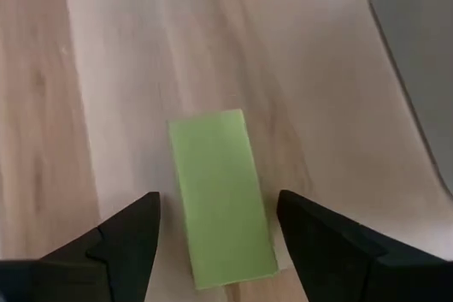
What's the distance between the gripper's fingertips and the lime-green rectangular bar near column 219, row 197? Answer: Approx. 0.011m.
